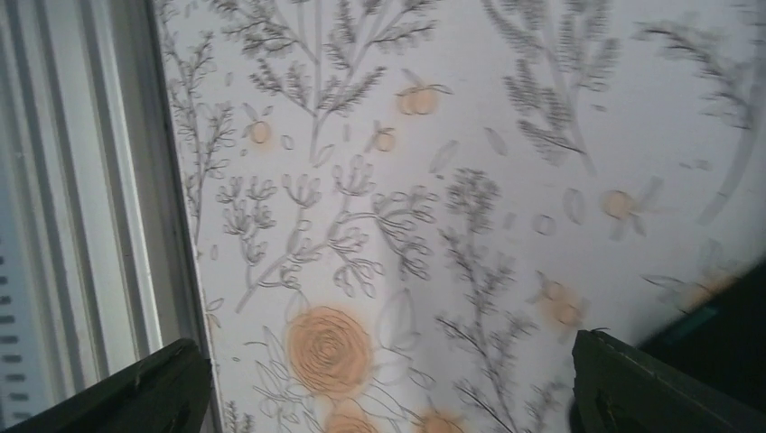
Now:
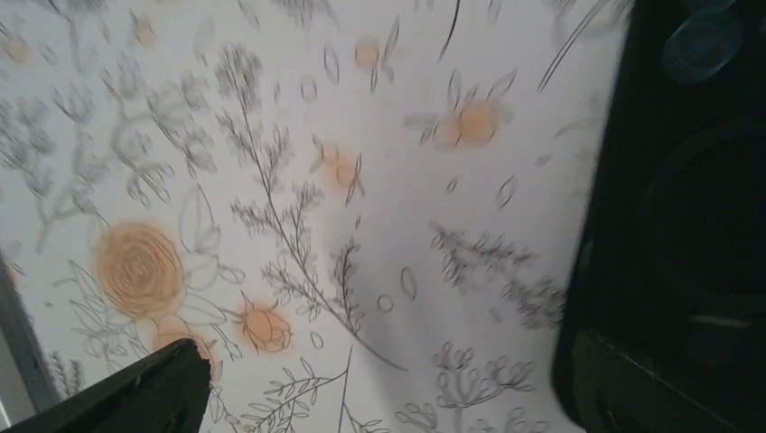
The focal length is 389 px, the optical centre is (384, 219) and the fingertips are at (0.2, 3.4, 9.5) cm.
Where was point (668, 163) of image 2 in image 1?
out of view
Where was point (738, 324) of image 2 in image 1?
out of view
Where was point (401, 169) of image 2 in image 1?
[630, 321]
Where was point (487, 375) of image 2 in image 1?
out of view
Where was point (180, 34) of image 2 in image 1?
[419, 150]
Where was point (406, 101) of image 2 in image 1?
[653, 257]
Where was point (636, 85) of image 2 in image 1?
out of view
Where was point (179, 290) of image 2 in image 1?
[364, 379]
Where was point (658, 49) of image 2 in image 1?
out of view
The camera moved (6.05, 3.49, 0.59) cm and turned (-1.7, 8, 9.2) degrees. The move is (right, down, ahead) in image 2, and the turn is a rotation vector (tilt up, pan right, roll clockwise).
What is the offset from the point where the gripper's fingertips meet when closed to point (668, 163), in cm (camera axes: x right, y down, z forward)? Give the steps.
Same point in image 1: out of view, so can't triangulate
Estimated depth ≈ 10.8 cm
Right of the camera = (x - centre x) × depth / focal length = (668 - 384) × 10.8 / 389 = 7.9 cm
Down from the camera = (y - centre y) × depth / focal length = (163 - 219) × 10.8 / 389 = -1.6 cm
From the fingertips = (right, down, depth) - fingertips = (7.9, -1.6, 10.8) - (0.2, 3.4, 9.5) = (7.7, -5.0, 1.3) cm
Between the fingers? no
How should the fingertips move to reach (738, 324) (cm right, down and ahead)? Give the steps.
Same point in image 1: out of view, so can't triangulate
Estimated depth ≈ 11.0 cm
Right of the camera = (x - centre x) × depth / focal length = (738 - 384) × 11.0 / 389 = 10.0 cm
Down from the camera = (y - centre y) × depth / focal length = (324 - 219) × 11.0 / 389 = 3.0 cm
From the fingertips = (right, down, depth) - fingertips = (10.0, 3.0, 11.0) - (0.2, 3.4, 9.5) = (9.8, -0.4, 1.5) cm
Between the fingers? no
